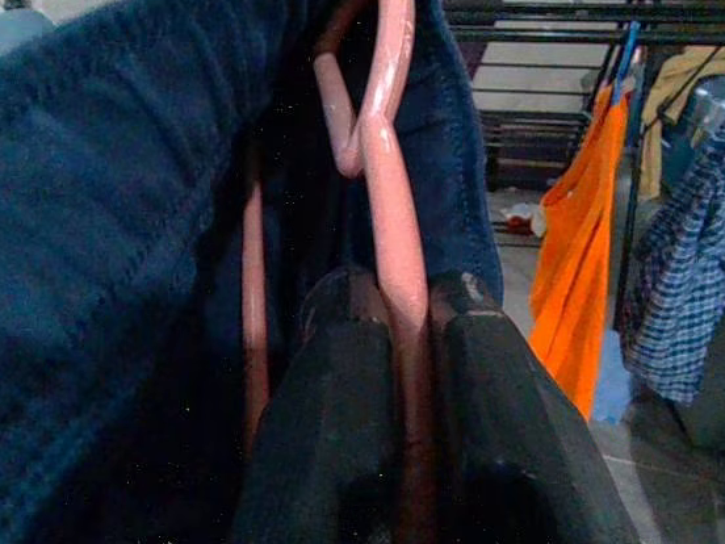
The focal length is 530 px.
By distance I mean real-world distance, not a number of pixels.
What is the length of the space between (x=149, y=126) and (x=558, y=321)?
0.712 meters

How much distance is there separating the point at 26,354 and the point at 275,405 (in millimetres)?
33

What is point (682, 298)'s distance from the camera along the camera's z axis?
689 mm

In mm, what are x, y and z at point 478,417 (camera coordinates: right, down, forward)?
(13, 16, 60)

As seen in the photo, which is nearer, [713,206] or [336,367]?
[336,367]

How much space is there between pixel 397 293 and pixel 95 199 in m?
0.047

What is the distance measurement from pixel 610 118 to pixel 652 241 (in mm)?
184

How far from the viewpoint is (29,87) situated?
0.222ft

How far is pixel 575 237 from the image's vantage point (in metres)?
0.703

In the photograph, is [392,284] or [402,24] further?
[402,24]

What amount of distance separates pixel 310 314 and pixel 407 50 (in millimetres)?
65

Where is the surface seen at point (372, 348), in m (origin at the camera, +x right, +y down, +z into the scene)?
(0.001, 0.010, 0.067)

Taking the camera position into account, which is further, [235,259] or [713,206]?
[713,206]

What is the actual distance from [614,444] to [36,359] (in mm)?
1090

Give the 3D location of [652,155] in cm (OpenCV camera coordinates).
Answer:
(56.9, -22.8, 103.8)

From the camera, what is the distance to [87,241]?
76 millimetres

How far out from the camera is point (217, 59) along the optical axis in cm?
9.6

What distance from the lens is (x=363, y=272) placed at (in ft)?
0.274

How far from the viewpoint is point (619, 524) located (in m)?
0.055

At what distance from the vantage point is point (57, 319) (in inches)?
2.78

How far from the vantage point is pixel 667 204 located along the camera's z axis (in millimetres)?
703

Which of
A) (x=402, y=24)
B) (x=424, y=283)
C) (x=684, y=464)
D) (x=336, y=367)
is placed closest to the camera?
(x=336, y=367)

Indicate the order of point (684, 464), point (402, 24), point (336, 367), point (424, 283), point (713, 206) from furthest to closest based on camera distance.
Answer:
point (684, 464)
point (713, 206)
point (402, 24)
point (424, 283)
point (336, 367)
